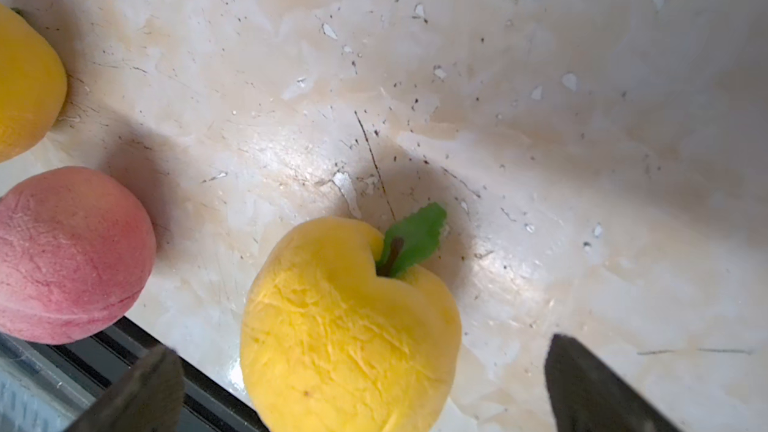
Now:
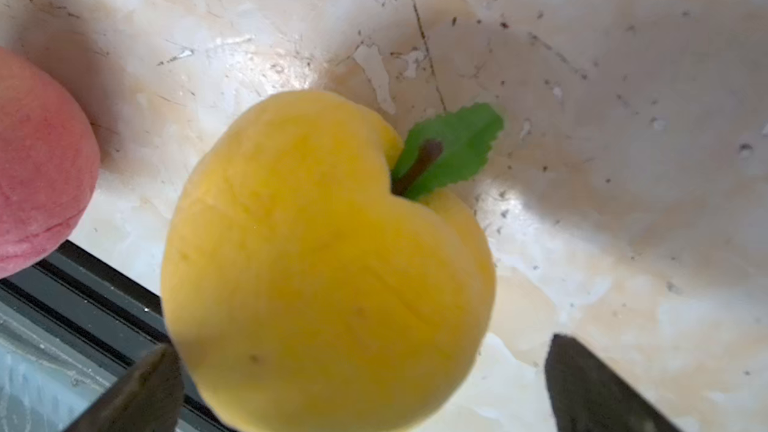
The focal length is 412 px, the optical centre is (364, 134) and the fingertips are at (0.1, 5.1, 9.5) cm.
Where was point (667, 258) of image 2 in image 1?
[554, 325]
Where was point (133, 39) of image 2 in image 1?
[187, 164]
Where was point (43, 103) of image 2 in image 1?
[126, 211]
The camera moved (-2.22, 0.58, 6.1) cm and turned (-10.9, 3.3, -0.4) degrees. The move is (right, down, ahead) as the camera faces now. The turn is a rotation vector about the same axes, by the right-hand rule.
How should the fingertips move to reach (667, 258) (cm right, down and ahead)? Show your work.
In image 1: (554, 325)
Lens distortion: small
With the camera's turn undone = (554, 325) rotated by (10.9, -3.3, 0.4) degrees = (514, 234)
Parallax in x = 514 - 667 = -153 px
Pixels from centre = 514 - 364 = 150 px
Depth = (focal length * move right - pixels from centre * move ahead) / parallax = (412 * (-2.22) - 150 * 6.1) / (-153) = (-914.64 - 915) / (-153) = -1829.64 / (-153) = 12.0 cm
Right of the camera: about 8.9 cm
Down from the camera: about 3.4 cm
Offset = (right, down, depth) - fingertips = (8.9, 3.4, 12.0) - (0.1, 5.1, 9.5) = (8.8, -1.7, 2.5) cm
Between the fingers? no
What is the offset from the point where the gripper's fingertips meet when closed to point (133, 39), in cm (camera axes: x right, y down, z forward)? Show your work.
In image 1: (187, 164)
Lens distortion: small, but non-square pixels can throw off triangulation
Depth by eye: about 14.7 cm
Right of the camera: about -8.2 cm
Down from the camera: about -3.1 cm
Offset = (right, down, depth) - fingertips = (-8.2, -3.1, 14.7) - (0.1, 5.1, 9.5) = (-8.3, -8.2, 5.2) cm
Between the fingers? no
